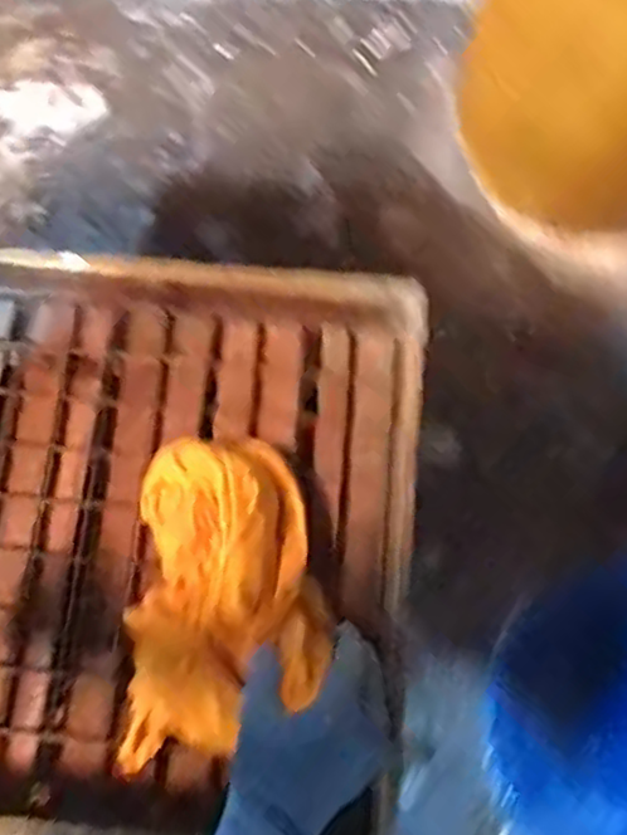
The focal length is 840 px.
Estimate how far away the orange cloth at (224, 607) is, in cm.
81.8
